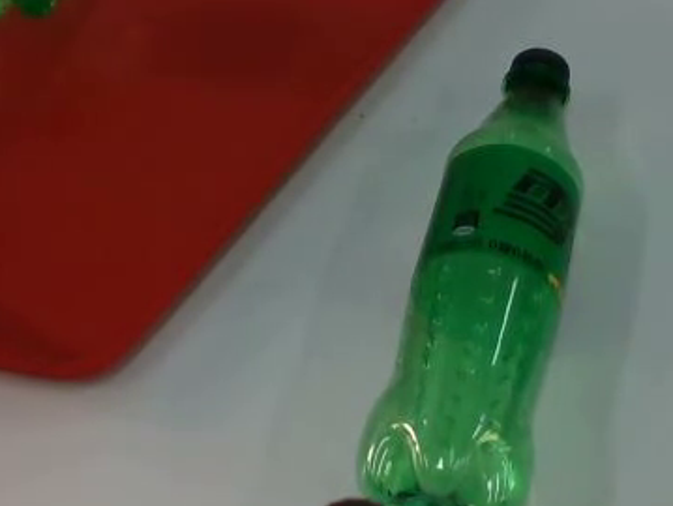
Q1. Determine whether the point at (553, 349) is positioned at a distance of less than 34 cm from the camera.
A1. No.

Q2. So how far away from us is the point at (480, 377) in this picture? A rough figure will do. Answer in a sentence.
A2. The estimated depth of the point at (480, 377) from the camera is 41 cm.

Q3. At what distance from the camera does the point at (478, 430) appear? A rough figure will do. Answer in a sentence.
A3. From the lens, the point at (478, 430) is about 40 cm away.

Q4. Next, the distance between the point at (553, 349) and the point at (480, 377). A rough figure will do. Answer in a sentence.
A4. The distance of the point at (553, 349) from the point at (480, 377) is about 7 cm.

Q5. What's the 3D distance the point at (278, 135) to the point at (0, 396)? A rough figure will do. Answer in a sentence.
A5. A string stretched from the point at (278, 135) to the point at (0, 396) would measure 18 cm.

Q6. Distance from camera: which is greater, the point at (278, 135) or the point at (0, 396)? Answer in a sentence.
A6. Measured from the camera, the farther of the point at (278, 135) and the point at (0, 396) is the point at (278, 135).

